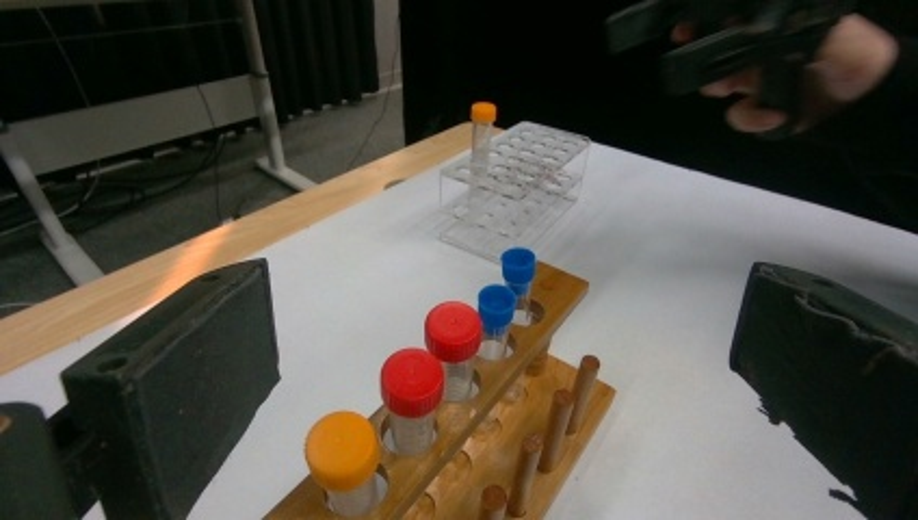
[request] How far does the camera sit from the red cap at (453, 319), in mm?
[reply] 171 mm
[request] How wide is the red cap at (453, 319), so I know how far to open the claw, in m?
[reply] 0.02 m
